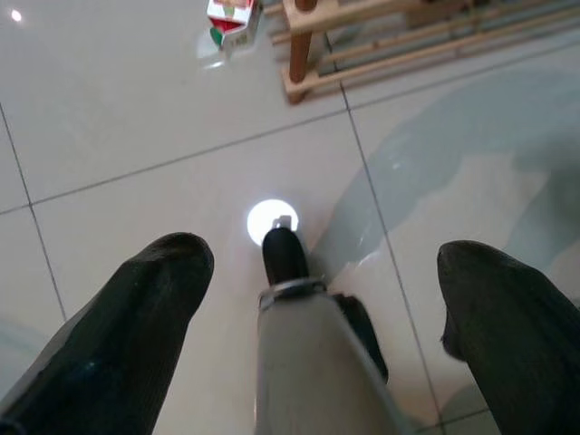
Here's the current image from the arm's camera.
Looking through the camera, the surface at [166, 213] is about 25.3 inches away.
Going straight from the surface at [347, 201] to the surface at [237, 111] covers 9.8 inches.
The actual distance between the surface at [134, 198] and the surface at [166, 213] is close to 2.4 inches.
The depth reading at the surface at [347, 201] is 25.5 inches.
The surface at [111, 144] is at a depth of 25.1 inches.
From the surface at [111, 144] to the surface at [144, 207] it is 4.9 inches.
